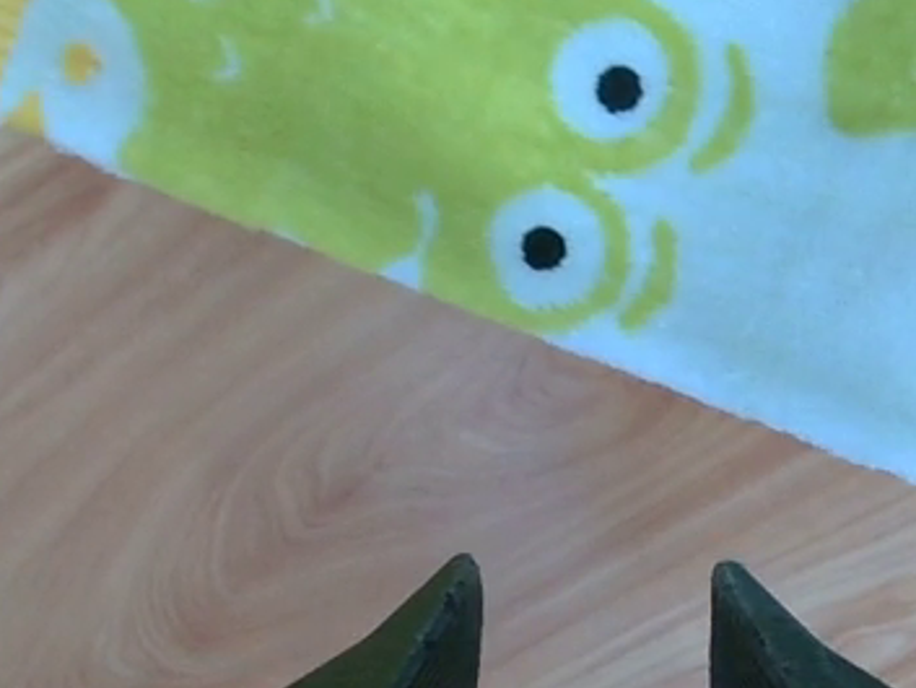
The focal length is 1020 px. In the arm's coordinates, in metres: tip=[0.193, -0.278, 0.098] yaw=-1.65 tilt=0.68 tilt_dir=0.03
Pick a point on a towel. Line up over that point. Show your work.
Towel: pixel (753, 112)
Where the gripper would land: (629, 476)
Offset right in the image ≈ 0.025 m
Offset up in the image ≈ 0.077 m
Image right, in the arm's axes = (cos(yaw), sin(yaw)) = (cos(-1.65), sin(-1.65)) = (-0.079, -0.997)
Image up, in the arm's axes = (-sin(yaw), cos(yaw)) = (0.997, -0.079)
Move = offset right × image right + offset up × image up = 0.025 × (-0.079, -0.997) + 0.077 × (0.997, -0.079) = (0.075, -0.031) m
Target = tip + move = (0.193, -0.278) + (0.075, -0.031) = (0.268, -0.309) m
Distance to move = √(0.075² + (-0.031)²) = 0.081 m
Lined up already (within 0.02 m)? 0.081 ≥ 0.02, so no
